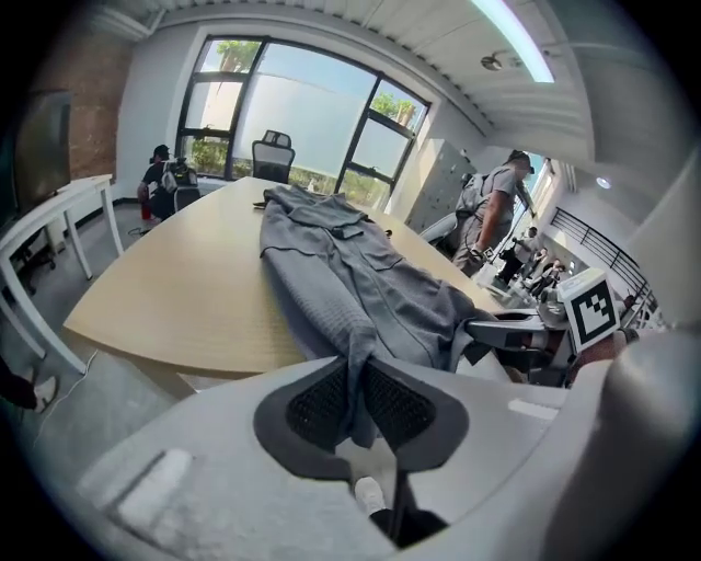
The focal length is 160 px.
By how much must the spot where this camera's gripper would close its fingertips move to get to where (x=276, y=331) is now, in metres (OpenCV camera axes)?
(-0.090, 0.008, 0.055)

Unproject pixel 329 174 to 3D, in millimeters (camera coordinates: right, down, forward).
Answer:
(-345, -1500, 2222)

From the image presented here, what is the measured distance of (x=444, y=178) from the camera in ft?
6.152

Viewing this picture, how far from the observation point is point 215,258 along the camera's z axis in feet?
0.696

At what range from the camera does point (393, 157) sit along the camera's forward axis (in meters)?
2.231

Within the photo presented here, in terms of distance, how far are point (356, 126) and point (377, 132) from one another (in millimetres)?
322

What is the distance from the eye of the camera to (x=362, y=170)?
2255 millimetres

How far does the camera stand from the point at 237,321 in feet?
0.508

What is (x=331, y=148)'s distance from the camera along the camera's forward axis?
1985 mm

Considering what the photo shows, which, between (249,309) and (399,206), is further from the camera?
(399,206)

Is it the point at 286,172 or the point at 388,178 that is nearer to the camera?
the point at 286,172

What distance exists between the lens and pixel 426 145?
183.1 centimetres

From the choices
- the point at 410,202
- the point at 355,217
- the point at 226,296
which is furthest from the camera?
the point at 410,202

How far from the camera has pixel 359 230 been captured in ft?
1.604

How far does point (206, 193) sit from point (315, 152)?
157.3cm

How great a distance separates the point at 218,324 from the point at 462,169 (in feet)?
9.394

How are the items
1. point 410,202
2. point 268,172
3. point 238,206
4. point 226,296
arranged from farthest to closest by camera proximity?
point 410,202 > point 268,172 > point 238,206 > point 226,296

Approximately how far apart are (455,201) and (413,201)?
74.4 cm

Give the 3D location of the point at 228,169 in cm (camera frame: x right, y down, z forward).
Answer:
(-167.8, -144.1, 169.1)

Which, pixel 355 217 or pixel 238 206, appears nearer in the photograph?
pixel 238 206

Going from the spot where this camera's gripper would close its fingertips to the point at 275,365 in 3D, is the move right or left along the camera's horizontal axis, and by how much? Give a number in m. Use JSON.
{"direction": "left", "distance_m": 0.081}

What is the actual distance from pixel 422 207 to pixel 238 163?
2.632m

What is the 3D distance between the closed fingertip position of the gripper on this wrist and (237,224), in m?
0.374

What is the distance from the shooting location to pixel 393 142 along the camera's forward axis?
208.8 centimetres

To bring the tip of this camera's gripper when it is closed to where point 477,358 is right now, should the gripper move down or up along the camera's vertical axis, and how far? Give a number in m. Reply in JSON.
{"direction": "down", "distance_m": 0.067}

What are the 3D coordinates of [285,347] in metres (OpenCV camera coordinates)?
(-0.069, 0.074, 0.154)

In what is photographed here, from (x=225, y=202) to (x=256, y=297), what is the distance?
403 mm
